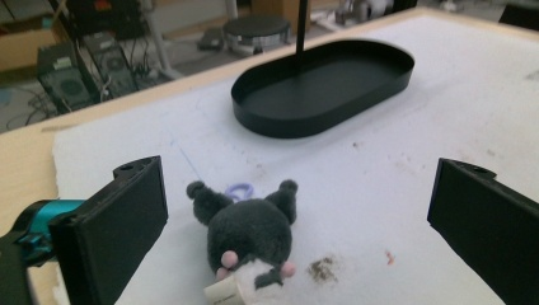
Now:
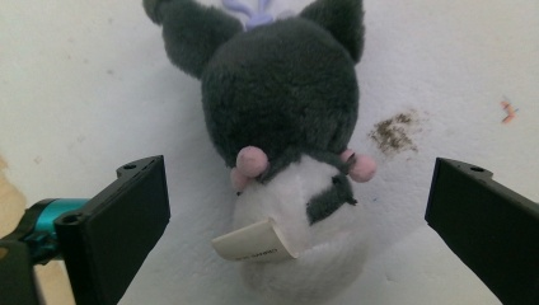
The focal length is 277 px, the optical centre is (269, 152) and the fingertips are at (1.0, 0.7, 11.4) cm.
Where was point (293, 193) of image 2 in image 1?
[247, 276]
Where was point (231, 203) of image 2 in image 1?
out of view
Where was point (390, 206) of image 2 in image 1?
out of view
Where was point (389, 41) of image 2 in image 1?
[317, 217]
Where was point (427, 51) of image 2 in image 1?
[339, 223]
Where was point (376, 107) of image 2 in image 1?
[311, 253]
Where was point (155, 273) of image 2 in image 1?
out of view
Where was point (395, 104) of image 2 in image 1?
[322, 252]
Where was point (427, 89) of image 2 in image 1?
[341, 243]
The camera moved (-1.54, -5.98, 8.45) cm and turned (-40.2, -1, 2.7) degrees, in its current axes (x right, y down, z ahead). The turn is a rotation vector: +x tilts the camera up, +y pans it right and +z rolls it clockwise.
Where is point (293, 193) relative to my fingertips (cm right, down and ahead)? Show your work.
Same point in image 1: (247, 276)
Lens distortion: small
Without the rotation = (247, 276) rotated by (40.2, 1, -2.7) degrees = (254, 73)
Shift in y = 73 - 193 = -120 px
Pixels from centre = 73 - 152 = -79 px
Depth = (focal length * move down - pixels from centre * move ahead) / shift = (277 * (-5.98) - (-79) * 8.45) / (-120) = (-1656.46 - (-667.55)) / (-120) = -988.91 / (-120) = 8.2 cm
Right of the camera = (x - centre x) * depth / focal length = (293 - 269) * 8.2 / 277 = 0.7 cm
Down from the camera = (y - centre y) * depth / focal length = (193 - 152) * 8.2 / 277 = 1.2 cm
Offset = (right, down, depth) - fingertips = (0.7, 1.2, 8.2) - (1.0, 0.7, 11.4) = (-0.3, 0.5, -3.2) cm
Between the fingers? maybe
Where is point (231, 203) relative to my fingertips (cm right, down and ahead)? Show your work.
Same point in image 1: out of view, so can't triangulate
Estimated depth ≈ 13.5 cm
Right of the camera = (x - centre x) * depth / focal length = (231 - 269) * 13.5 / 277 = -1.9 cm
Down from the camera = (y - centre y) * depth / focal length = (203 - 152) * 13.5 / 277 = 2.5 cm
Offset = (right, down, depth) - fingertips = (-1.9, 2.5, 13.5) - (1.0, 0.7, 11.4) = (-2.9, 1.8, 2.1) cm
Between the fingers? no
